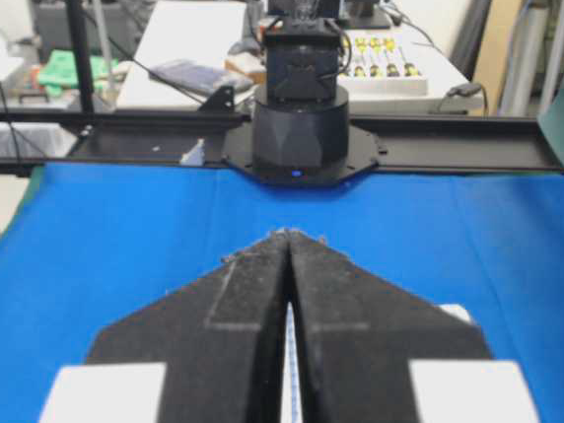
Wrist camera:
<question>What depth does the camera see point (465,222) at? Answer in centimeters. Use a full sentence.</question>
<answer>Point (465,222) lies at roughly 72.1 cm from the camera.</answer>
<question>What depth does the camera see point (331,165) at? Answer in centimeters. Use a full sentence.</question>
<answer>Point (331,165) lies at roughly 81.5 cm from the camera.</answer>
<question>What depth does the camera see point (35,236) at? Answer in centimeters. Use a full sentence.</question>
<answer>Point (35,236) lies at roughly 69.5 cm from the camera.</answer>
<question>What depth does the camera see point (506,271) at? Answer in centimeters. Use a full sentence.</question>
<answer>Point (506,271) lies at roughly 63.7 cm from the camera.</answer>
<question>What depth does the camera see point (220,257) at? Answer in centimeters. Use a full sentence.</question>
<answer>Point (220,257) lies at roughly 65.6 cm from the camera.</answer>
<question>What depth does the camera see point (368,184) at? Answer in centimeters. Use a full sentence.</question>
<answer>Point (368,184) lies at roughly 80.0 cm from the camera.</answer>
